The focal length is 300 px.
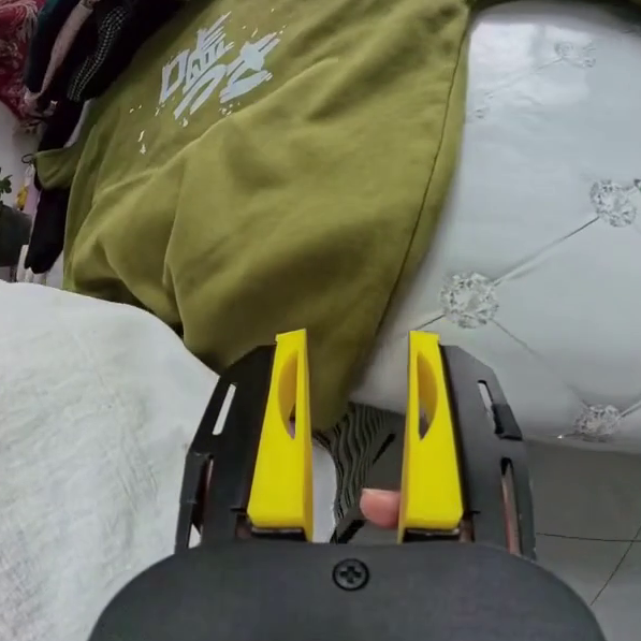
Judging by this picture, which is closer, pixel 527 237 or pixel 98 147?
pixel 527 237

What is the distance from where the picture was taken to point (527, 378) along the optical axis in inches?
7.57

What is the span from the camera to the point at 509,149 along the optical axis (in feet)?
0.65

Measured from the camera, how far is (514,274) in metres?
0.20

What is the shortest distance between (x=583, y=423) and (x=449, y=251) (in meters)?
0.18

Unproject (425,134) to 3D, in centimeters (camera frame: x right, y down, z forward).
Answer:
(8.5, -15.6, 21.7)

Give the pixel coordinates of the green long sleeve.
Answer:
[274, 170]

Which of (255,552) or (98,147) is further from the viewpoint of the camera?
(98,147)

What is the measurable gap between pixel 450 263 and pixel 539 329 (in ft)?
0.28

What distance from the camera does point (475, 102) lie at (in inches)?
8.35

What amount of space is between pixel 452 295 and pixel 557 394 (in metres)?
0.12

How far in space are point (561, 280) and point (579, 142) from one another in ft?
0.42

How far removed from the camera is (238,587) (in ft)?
0.13

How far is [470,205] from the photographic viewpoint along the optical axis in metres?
0.21

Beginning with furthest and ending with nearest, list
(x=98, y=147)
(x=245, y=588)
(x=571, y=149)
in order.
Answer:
(x=98, y=147) > (x=571, y=149) > (x=245, y=588)

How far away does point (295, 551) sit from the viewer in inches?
1.80

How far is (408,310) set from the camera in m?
0.23

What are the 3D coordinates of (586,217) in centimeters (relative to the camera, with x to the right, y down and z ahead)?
(20.4, -8.4, 17.0)
